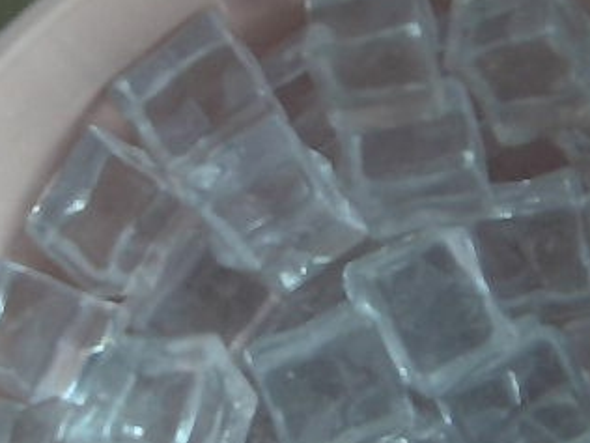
Query: Distance from camera to the spot at (271,430): does it exceed 0.08 metres? Write 1 for yes and 0 for no.
Result: 1
Query: the depth at the spot at (540,38) in meters? Round it. Number only.
Result: 0.16
Query: Find the depth of the spot at (475,408). I need it in meters. Round it. Number only.
Result: 0.17
Query: Find the distance between the spot at (449,412) and the camera. I need it in meters. Round it. Number only.
Result: 0.17
Query: Is the spot at (318,311) less than 0.3 metres out from the lens? Write 1 for yes and 0 for no.
Result: 1
Query: How far into the scene is the spot at (387,402), counting from the camera in meters? Round it. Number only.
Result: 0.17
Query: In this picture, how far from the camera is the spot at (400,17) in meters? Round it. Number only.
Result: 0.16
